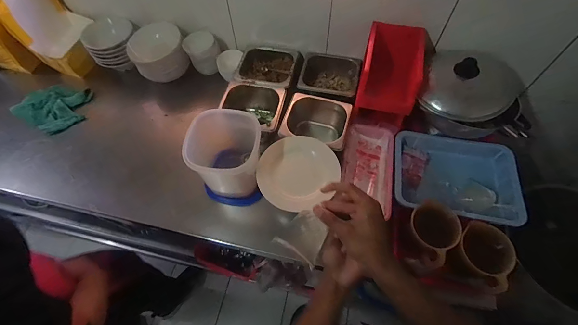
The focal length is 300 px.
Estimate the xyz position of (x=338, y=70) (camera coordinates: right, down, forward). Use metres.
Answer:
(0.170, -0.315, 1.014)

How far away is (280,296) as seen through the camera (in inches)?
54.41

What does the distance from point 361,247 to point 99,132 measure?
0.971 meters

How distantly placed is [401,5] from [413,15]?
4.1cm

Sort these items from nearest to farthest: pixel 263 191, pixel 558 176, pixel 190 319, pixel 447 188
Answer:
pixel 263 191 → pixel 447 188 → pixel 558 176 → pixel 190 319

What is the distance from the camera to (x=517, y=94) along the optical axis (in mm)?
824

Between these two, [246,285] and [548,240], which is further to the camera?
[246,285]

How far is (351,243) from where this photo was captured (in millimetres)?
428

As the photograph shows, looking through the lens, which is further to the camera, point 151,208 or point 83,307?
point 151,208

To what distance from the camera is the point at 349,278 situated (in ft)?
1.617

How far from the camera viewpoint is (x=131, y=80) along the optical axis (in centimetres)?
106.8

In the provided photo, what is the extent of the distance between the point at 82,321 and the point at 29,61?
3.102ft

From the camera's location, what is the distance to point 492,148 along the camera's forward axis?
30.96 inches

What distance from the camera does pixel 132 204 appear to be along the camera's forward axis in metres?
1.023

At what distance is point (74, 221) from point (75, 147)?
42.4 centimetres

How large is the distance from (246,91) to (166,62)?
0.912ft

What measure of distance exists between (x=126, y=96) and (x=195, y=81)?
25.5cm

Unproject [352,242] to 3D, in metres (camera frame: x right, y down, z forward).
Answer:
(0.092, 0.116, 0.427)

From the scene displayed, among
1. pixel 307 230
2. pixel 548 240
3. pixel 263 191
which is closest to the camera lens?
pixel 307 230

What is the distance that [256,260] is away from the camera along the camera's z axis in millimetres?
906

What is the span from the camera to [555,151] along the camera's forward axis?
3.373 ft

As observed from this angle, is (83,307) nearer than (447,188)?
Yes

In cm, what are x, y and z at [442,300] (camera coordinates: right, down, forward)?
(36.0, 32.4, 69.0)
